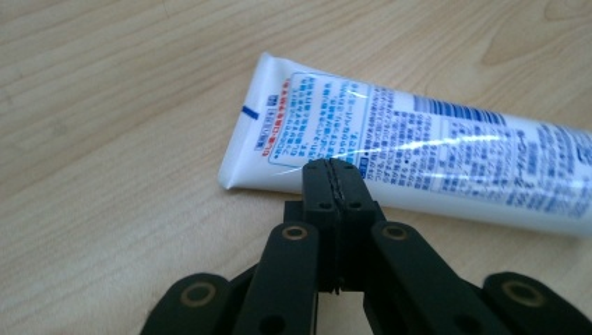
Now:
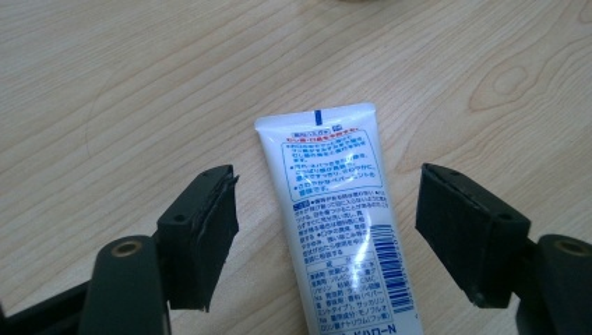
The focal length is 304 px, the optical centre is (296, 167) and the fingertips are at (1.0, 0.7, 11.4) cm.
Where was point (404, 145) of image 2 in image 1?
[488, 42]
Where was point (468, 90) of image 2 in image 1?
[542, 2]
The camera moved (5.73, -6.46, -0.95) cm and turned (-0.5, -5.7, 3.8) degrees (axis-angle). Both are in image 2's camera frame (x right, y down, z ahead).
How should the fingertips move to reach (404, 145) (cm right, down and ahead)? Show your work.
Same point in image 1: (488, 42)
Lens distortion: small
With the camera's turn undone = (488, 42) rotated by (0.5, 5.7, -3.8) degrees = (524, 15)
Parallax in y = 15 - 145 = -130 px
Pixels from centre = 15 - 167 = -152 px
Depth = (focal length × move down - pixels from centre × move ahead) / parallax = (304 × (-6.46) - (-152) × (-0.95)) / (-130) = (-1963.84 - 144.4) / (-130) = -2108.24 / (-130) = 16.2 cm
Right of the camera = (x - centre x) × depth / focal length = (404 - 296) × 16.2 / 304 = 5.8 cm
Down from the camera = (y - centre y) × depth / focal length = (145 - 167) × 16.2 / 304 = -1.2 cm
Offset = (right, down, depth) - fingertips = (5.8, -1.2, 16.2) - (1.0, 0.7, 11.4) = (4.8, -1.9, 4.8) cm
Between the fingers? no
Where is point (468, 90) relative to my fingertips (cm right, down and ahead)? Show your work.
Same point in image 1: (542, 2)
Lens distortion: small
With the camera's turn undone = (542, 2) rotated by (0.5, 5.7, -3.8) degrees = (585, -35)
Parallax in y = -35 - 90 = -125 px
Pixels from centre = -35 - 167 = -202 px
Depth = (focal length × move down - pixels from centre × move ahead) / parallax = (304 × (-6.46) - (-202) × (-0.95)) / (-125) = (-1963.84 - 191.9) / (-125) = -2155.74 / (-125) = 17.2 cm
Right of the camera = (x - centre x) × depth / focal length = (468 - 296) × 17.2 / 304 = 9.7 cm
Down from the camera = (y - centre y) × depth / focal length = (90 - 167) × 17.2 / 304 = -4.4 cm
Offset = (right, down, depth) - fingertips = (9.7, -4.4, 17.2) - (1.0, 0.7, 11.4) = (8.7, -5.1, 5.8) cm
Between the fingers? no
